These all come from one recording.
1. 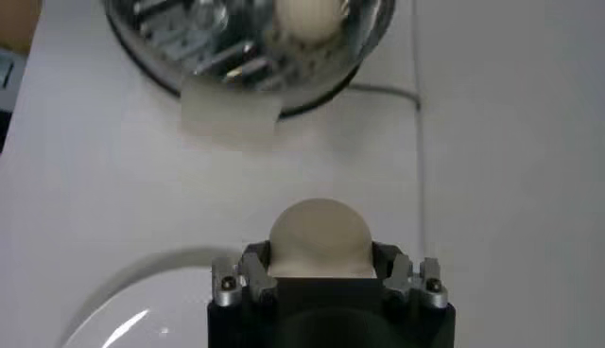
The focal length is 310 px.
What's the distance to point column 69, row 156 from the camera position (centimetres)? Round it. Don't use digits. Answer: forty-two centimetres
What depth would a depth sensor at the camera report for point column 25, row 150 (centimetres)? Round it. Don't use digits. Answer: forty-one centimetres
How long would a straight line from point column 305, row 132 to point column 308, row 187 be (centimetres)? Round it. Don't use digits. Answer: nine centimetres
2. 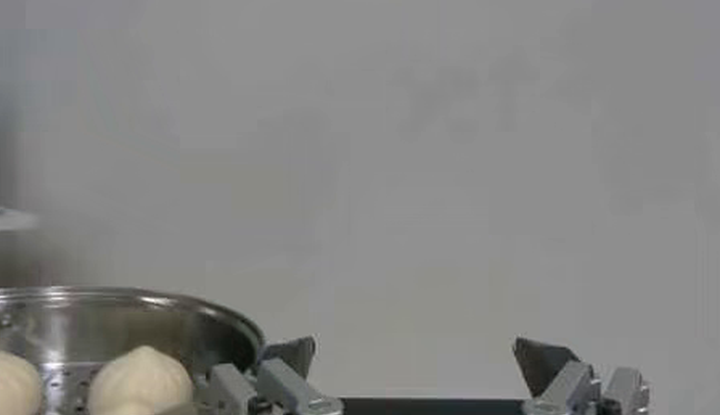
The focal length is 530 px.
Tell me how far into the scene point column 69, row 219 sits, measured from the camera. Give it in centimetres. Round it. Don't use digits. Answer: ninety-nine centimetres
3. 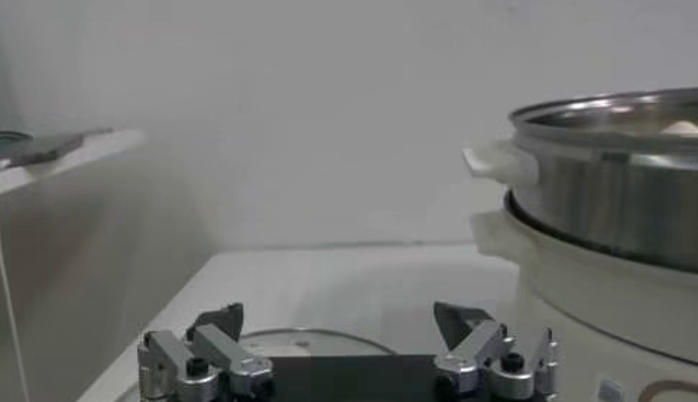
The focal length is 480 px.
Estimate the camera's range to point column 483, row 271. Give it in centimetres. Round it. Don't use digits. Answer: sixty-three centimetres
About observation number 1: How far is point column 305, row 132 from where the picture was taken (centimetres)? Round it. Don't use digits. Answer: fifty-two centimetres
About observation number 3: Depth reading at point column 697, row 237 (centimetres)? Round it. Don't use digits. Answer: twenty-six centimetres
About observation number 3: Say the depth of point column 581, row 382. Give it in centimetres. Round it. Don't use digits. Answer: thirty-three centimetres
